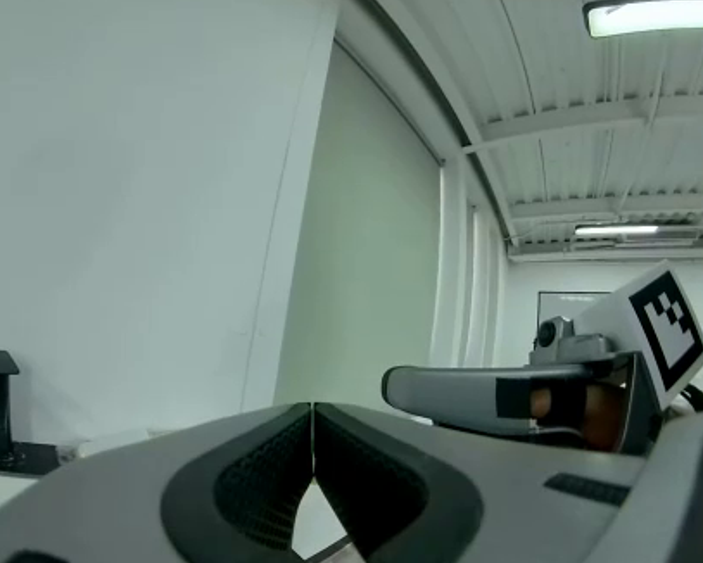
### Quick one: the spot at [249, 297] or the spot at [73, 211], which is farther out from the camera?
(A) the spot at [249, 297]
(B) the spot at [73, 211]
A

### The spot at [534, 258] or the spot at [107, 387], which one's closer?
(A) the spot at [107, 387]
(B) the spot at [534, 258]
A

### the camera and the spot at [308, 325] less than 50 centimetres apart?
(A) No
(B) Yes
A

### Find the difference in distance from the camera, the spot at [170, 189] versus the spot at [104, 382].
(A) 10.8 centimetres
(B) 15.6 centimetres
A

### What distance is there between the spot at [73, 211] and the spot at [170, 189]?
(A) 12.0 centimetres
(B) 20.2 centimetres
B

